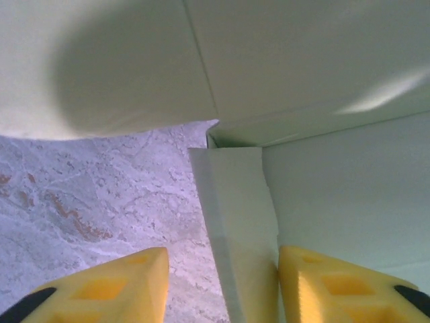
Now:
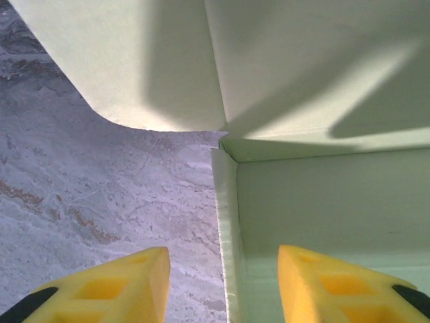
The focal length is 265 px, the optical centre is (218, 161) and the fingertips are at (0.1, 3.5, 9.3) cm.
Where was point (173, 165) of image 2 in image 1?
[186, 145]
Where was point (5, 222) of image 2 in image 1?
out of view
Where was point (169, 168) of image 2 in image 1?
[180, 149]
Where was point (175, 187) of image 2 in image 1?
[187, 175]
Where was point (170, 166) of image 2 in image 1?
[182, 147]
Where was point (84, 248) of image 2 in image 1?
[65, 245]
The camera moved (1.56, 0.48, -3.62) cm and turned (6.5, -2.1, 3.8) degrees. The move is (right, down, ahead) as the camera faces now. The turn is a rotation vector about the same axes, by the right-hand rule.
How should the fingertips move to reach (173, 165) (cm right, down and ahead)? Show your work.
In image 1: (186, 145)
Lens distortion: small
With the camera's turn undone = (186, 145) rotated by (-6.5, 2.1, -3.8) degrees = (196, 177)
Parallax in x = 196 - 173 = 23 px
Pixels from centre = 196 - 218 = -22 px
Depth = (focal length · move right - pixels from centre · move ahead) / parallax = (265 · 1.56 - (-22) · (-3.62)) / 23 = (413.4 - 79.64) / 23 = 333.76 / 23 = 14.5 cm
Right of the camera = (x - centre x) · depth / focal length = (173 - 218) · 14.5 / 265 = -2.5 cm
Down from the camera = (y - centre y) · depth / focal length = (165 - 161) · 14.5 / 265 = 0.2 cm
From the fingertips = (right, down, depth) - fingertips = (-2.5, 0.2, 14.5) - (0.1, 3.5, 9.3) = (-2.6, -3.3, 5.2) cm
Between the fingers? no
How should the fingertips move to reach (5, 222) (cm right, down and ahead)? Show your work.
In image 1: out of view, so can't triangulate
Depth ≈ 15.8 cm
Right of the camera ≈ -12.9 cm
Down from the camera ≈ 3.7 cm
From the fingertips = (right, down, depth) - fingertips = (-12.9, 3.7, 15.8) - (0.1, 3.5, 9.3) = (-13.0, 0.2, 6.5) cm
Between the fingers? no
